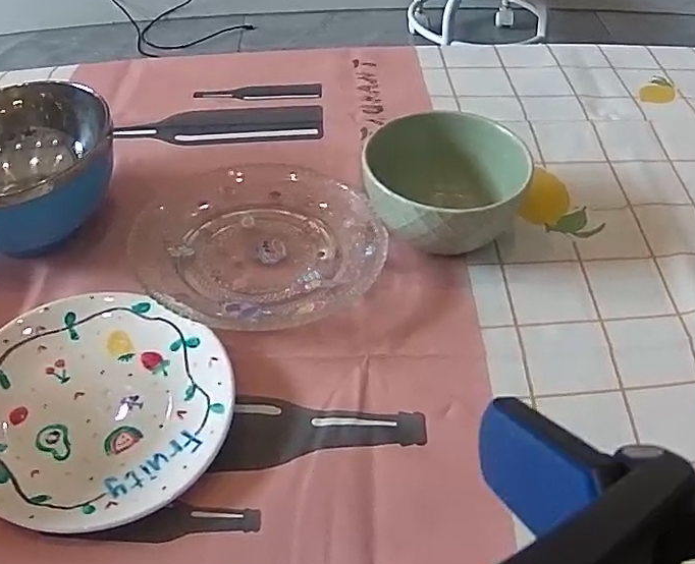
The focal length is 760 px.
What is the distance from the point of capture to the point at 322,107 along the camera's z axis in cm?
55.6

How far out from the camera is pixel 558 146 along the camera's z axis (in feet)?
1.750

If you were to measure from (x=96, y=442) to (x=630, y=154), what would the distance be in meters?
0.411

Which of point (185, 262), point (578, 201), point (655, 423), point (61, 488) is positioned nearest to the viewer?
point (61, 488)

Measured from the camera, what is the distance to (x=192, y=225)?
0.454 m

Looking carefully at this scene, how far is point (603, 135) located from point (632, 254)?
4.96 inches

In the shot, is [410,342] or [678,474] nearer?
[678,474]

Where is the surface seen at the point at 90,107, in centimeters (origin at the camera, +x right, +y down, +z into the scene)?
(-15.1, -10.3, 42.4)

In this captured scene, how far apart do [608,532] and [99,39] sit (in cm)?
158.8

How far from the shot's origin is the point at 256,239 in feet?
1.479

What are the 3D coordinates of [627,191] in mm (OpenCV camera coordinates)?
(193, -58, 497)

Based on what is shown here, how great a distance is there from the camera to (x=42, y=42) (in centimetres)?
148.3

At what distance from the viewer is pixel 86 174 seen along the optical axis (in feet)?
1.311

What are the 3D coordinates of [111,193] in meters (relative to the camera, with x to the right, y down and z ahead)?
(-0.151, -0.056, 0.473)

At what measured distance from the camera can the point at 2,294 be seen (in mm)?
405

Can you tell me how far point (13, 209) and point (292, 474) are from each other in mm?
205

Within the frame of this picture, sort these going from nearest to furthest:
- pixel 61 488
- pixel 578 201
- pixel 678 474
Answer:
pixel 678 474
pixel 61 488
pixel 578 201

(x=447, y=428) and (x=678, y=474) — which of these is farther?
(x=447, y=428)

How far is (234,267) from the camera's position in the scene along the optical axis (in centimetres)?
42.9

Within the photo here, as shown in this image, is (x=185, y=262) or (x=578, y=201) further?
(x=578, y=201)

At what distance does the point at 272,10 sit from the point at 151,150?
1.106 meters

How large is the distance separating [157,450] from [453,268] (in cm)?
19.7

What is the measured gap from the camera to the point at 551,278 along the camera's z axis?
44.2 cm
